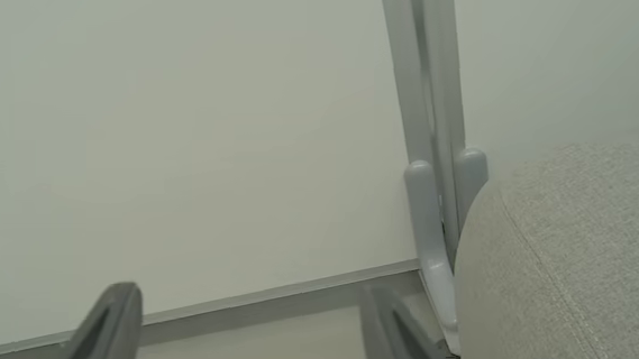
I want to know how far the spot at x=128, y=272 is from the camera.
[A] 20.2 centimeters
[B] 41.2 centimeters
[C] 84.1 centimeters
C
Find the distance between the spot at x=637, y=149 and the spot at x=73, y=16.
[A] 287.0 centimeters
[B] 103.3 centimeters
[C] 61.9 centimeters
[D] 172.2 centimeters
C
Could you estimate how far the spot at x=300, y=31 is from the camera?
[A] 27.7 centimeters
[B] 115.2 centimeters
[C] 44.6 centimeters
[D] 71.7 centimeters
D
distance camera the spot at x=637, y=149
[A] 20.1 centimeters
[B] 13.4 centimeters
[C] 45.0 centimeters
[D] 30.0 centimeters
C
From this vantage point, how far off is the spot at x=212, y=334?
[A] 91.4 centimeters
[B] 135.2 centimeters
A
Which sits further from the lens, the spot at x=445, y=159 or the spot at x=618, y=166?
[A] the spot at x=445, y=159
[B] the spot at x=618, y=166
A
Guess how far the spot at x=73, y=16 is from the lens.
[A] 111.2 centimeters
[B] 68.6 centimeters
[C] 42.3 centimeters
B
